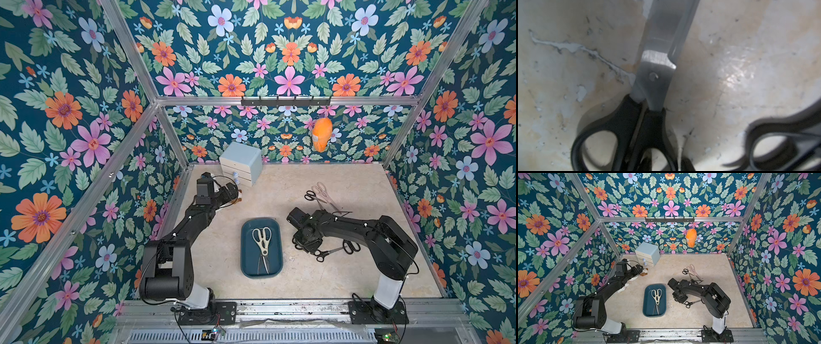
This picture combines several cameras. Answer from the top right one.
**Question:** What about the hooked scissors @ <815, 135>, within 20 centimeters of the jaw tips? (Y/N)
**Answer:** Y

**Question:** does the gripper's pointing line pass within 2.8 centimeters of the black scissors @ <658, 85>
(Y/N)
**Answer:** N

